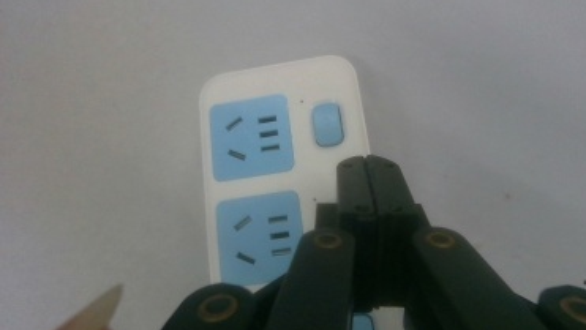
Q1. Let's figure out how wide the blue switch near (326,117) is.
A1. 1.1 cm

